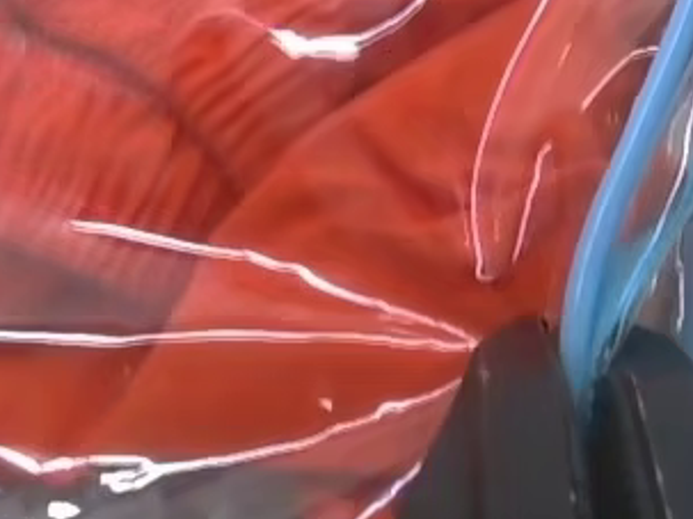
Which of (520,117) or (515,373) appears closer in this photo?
(515,373)

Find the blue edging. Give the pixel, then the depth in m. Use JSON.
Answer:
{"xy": [609, 213], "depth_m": 0.086}

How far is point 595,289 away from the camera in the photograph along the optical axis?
83 millimetres

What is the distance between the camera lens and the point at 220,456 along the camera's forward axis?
0.357ft

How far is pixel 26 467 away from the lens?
116mm

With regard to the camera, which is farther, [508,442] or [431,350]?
[431,350]

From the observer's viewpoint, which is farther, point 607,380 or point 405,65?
point 405,65

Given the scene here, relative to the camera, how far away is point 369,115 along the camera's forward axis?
118 mm

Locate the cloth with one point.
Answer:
(120, 120)

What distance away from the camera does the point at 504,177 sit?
0.11 m

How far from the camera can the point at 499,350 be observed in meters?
0.08

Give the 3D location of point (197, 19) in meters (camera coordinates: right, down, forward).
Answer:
(-0.021, -0.035, 0.137)

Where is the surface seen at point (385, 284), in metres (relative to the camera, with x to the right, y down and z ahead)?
(0.005, 0.003, 0.110)

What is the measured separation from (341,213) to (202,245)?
19mm

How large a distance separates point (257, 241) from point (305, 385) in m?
0.02

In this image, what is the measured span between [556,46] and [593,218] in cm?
3.5

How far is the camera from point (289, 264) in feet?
0.37

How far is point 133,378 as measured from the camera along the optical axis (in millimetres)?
116
